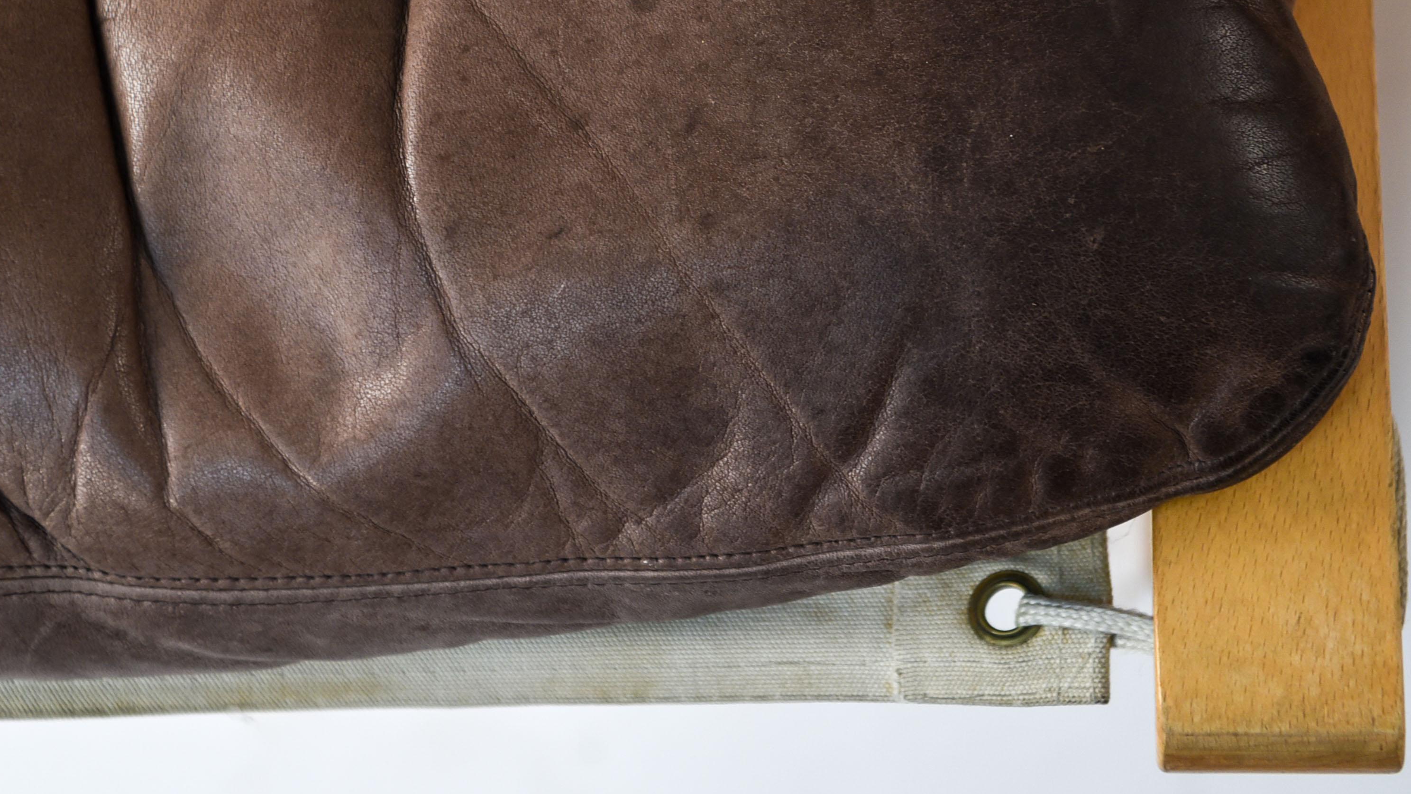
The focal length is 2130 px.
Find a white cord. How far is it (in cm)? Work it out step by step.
Location: (1089, 621)
Edges: (1016, 605), (1153, 633)
Span in the image = sqrt((1153 - 1016)^2 + (633 - 605)^2) = 140 px
Actual span ≈ 2.9 cm
Distance from the camera = focal length * actual span / span in the image = 2130 * 2.9 / 140 = 44.1 cm
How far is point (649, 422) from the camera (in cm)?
36.4
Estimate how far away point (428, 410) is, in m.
0.36
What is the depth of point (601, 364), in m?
0.36
